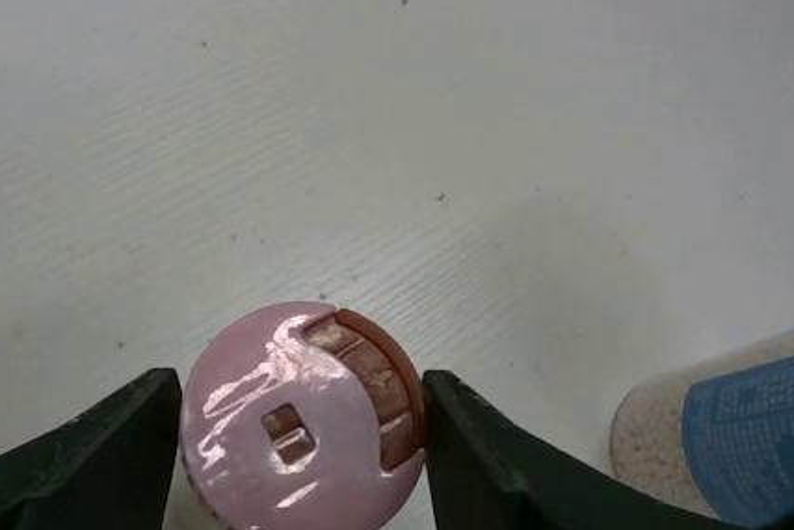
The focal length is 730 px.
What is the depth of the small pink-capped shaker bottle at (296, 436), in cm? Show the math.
True size ≈ 4.5 cm
Edge pixels: (180, 428), (421, 445)
Apparent size = √((421 − 180)² + (445 − 428)²) = 242 px
Depth = focal length × true size / apparent size = 730 × 4.5 / 242 = 13.6 cm
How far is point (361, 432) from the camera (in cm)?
13.5
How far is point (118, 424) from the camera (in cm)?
11.1
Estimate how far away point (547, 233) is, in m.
0.276
